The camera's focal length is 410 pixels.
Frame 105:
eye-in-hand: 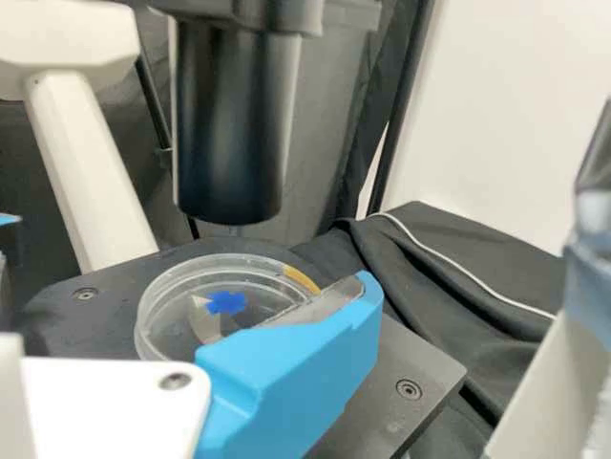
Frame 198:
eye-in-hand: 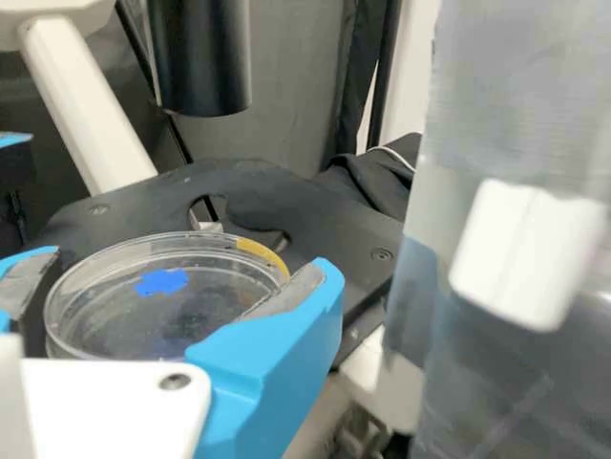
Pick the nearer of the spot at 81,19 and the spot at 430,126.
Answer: The spot at 430,126
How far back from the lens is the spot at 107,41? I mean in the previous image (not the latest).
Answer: 33.7 centimetres
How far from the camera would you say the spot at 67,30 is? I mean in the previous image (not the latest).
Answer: 31.2 centimetres
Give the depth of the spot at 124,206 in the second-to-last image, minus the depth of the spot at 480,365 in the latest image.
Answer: 17.9 centimetres
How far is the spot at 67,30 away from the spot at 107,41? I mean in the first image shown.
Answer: 3.1 centimetres
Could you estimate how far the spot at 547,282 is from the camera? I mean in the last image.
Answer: 7.6 centimetres
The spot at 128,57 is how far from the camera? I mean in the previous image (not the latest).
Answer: 35.4 centimetres
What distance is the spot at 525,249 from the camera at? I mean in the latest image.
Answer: 7.7 centimetres
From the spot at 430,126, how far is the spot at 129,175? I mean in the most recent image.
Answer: 26.7 centimetres
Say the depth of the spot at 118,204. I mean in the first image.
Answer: 28.8 centimetres
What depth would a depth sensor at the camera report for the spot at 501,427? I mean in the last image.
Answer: 11.4 centimetres
